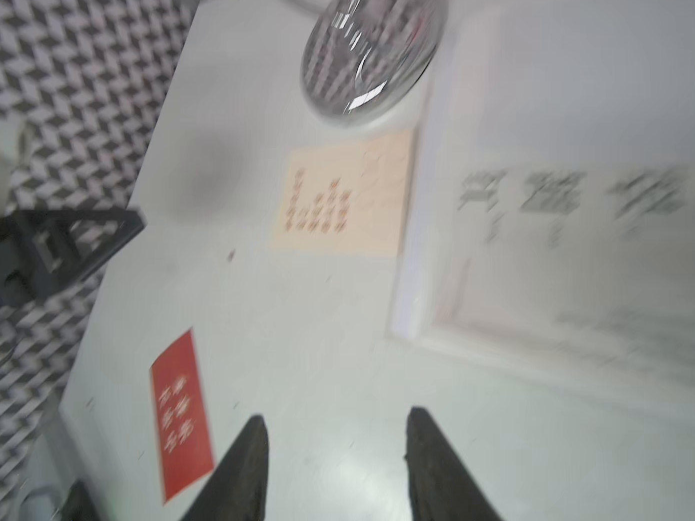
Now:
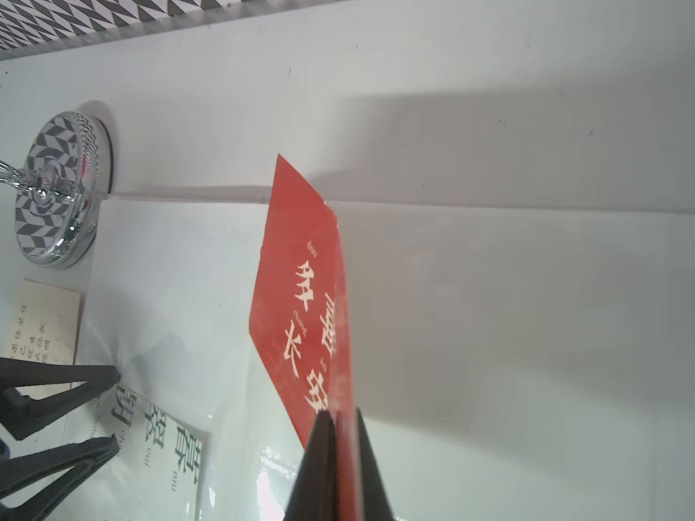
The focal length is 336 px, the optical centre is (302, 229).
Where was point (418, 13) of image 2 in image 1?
out of view
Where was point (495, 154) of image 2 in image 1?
out of view
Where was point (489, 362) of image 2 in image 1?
out of view
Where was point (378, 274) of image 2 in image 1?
out of view
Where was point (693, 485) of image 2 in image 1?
out of view
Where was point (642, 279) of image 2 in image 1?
out of view
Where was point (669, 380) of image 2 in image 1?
out of view
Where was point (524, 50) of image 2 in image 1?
out of view
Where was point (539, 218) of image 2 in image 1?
out of view
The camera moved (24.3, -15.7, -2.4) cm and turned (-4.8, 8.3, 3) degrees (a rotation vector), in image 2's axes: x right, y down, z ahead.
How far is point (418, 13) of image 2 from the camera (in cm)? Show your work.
In image 1: out of view, so can't triangulate
Estimated depth ≈ 20.0 cm
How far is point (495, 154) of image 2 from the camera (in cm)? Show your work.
In image 1: out of view, so can't triangulate
Estimated depth ≈ 16.4 cm
